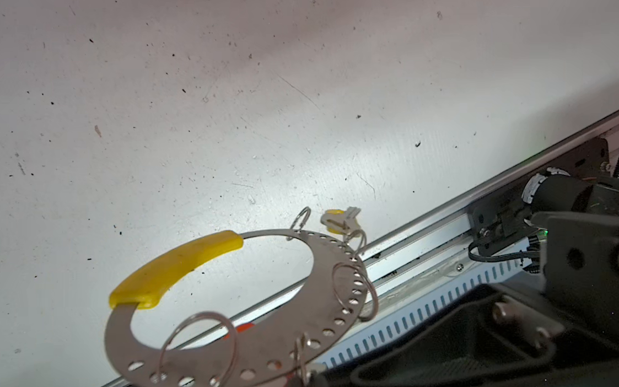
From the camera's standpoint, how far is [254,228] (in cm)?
38.1

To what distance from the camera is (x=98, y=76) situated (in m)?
0.311

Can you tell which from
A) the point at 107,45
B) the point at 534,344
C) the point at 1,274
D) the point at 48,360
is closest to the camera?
the point at 534,344

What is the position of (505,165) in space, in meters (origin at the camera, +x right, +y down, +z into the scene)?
(0.232, -0.032, 0.443)

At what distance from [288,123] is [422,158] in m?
0.156

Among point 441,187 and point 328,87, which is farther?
point 441,187

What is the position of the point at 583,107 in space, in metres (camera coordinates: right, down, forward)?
(0.331, -0.097, 0.451)

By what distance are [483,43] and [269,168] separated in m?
0.260

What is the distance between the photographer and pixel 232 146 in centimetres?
35.4

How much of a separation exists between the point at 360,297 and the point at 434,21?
332 mm

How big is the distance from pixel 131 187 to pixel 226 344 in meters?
0.268

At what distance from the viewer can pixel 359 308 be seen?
128 millimetres

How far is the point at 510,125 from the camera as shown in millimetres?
431

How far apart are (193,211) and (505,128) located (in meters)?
0.357

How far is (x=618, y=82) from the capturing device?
1.493ft

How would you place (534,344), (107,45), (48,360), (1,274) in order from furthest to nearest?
(48,360) → (1,274) → (107,45) → (534,344)

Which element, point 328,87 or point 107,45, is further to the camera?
point 328,87

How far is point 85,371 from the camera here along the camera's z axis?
37.1 centimetres

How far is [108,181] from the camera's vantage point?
0.333m

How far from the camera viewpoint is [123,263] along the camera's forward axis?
13.96 inches

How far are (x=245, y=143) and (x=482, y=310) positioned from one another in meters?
0.273

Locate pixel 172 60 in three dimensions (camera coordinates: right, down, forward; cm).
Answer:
(-12.1, -10.9, 32.3)

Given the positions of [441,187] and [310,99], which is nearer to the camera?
[310,99]
